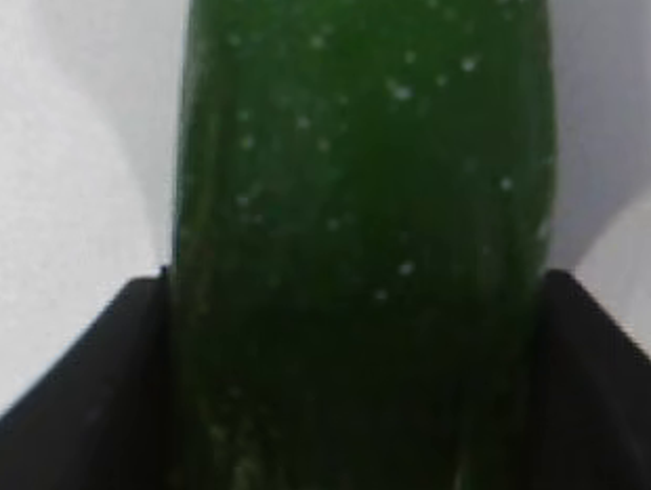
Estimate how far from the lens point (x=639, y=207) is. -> approx. 13.3 cm
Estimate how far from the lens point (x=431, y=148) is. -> approx. 9.2 cm
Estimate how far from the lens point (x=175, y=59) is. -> approx. 13.1 cm
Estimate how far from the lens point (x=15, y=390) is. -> approx. 15.2 cm
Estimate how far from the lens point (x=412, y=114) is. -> approx. 9.1 cm
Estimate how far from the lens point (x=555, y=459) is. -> approx. 10.1 cm
